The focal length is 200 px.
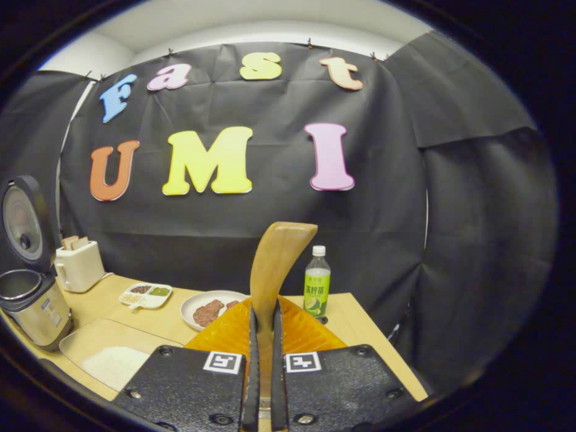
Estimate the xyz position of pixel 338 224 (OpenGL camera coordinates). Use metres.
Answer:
(0.185, -0.033, -0.703)

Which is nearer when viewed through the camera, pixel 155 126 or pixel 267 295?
pixel 267 295

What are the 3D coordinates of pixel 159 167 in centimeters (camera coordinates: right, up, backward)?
(-49.3, 22.0, -63.1)

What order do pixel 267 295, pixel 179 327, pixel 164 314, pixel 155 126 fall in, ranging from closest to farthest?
pixel 267 295
pixel 179 327
pixel 164 314
pixel 155 126

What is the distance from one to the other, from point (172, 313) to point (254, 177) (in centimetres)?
55.9

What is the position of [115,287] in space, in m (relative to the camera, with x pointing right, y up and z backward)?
(-0.585, -0.280, -0.445)

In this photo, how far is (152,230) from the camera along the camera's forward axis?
2.047ft

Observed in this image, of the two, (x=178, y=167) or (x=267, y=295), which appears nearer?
(x=267, y=295)

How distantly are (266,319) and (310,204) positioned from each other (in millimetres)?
607

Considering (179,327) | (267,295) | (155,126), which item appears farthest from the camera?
(155,126)

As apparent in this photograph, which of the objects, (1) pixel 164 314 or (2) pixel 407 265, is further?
(2) pixel 407 265

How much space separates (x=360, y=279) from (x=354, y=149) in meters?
0.566

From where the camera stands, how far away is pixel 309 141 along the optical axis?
68.9 cm

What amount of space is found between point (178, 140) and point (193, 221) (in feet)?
1.237

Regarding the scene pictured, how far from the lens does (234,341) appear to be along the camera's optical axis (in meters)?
0.072

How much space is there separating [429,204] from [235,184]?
798mm

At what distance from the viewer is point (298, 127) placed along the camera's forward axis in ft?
2.281

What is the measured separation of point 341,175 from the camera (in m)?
0.680

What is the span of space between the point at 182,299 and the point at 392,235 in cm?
79.3

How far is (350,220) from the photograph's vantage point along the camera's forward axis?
707mm

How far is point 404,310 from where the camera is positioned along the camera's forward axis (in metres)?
0.736

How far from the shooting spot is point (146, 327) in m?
0.301

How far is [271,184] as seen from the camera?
0.681 metres
